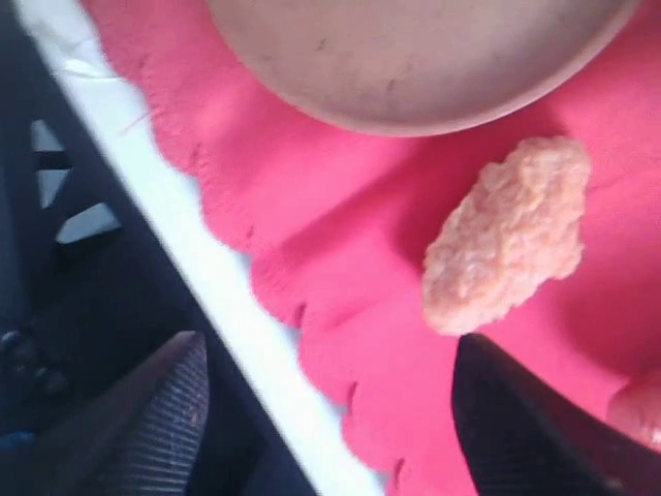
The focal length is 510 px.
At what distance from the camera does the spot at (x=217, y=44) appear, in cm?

19.0 cm

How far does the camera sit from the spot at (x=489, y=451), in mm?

99 mm

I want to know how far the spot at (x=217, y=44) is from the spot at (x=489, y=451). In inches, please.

6.3 in

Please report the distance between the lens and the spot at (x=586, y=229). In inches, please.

7.0 in

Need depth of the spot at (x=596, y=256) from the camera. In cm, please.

17.8 cm

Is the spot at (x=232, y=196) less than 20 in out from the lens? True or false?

true

